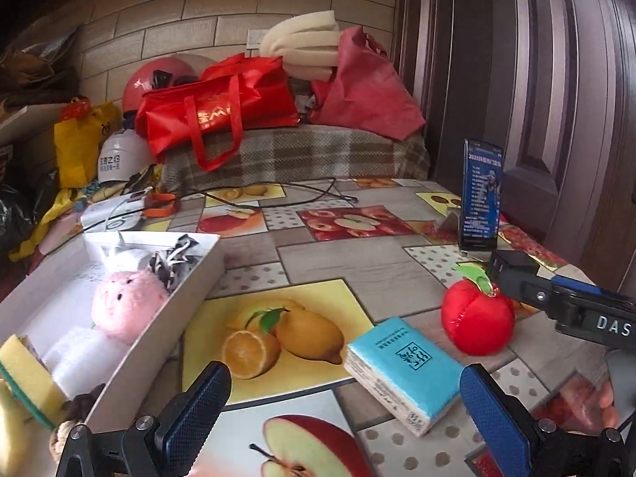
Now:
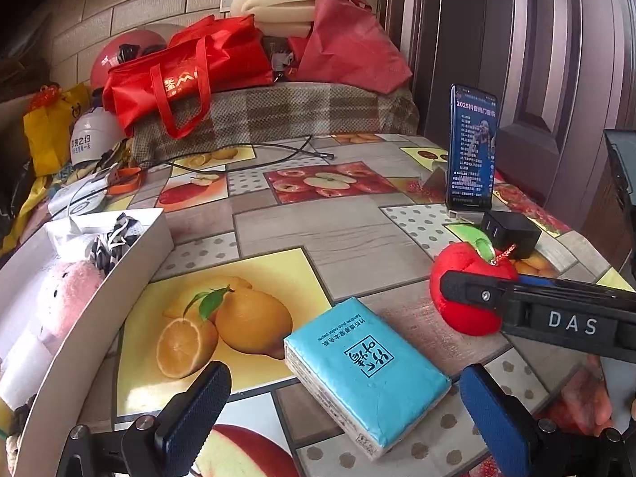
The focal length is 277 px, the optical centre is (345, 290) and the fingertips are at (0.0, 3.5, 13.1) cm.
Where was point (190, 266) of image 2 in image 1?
[244, 288]
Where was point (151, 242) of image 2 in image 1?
[211, 263]
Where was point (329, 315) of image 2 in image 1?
[379, 328]
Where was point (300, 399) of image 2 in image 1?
[358, 394]
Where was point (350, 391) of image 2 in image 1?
[403, 379]
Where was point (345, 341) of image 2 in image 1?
[395, 345]
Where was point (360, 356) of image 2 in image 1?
[407, 356]
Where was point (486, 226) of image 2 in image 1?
[493, 262]
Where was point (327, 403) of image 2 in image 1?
[382, 392]
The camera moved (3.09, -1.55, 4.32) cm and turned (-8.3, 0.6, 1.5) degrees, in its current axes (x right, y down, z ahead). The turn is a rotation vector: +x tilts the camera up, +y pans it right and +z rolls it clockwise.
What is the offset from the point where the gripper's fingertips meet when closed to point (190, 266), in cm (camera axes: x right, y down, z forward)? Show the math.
Match in image 1: (244, 288)
Lens distortion: too large to triangulate
Depth by eye ≈ 20.8 cm
Right of the camera ≈ -13.1 cm
Down from the camera ≈ -2.1 cm
From the fingertips = (right, down, depth) − fingertips = (-13.1, -2.1, 20.8) − (0.0, 3.5, 13.1) = (-13.1, -5.6, 7.7) cm
Between the fingers? no
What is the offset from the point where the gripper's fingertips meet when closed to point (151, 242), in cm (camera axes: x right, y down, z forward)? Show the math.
Match in image 1: (211, 263)
Lens distortion: too large to triangulate
Depth by eye ≈ 18.5 cm
Right of the camera ≈ -16.0 cm
Down from the camera ≈ -4.0 cm
From the fingertips = (right, down, depth) − fingertips = (-16.0, -4.0, 18.5) − (0.0, 3.5, 13.1) = (-16.0, -7.5, 5.4) cm
Between the fingers? no
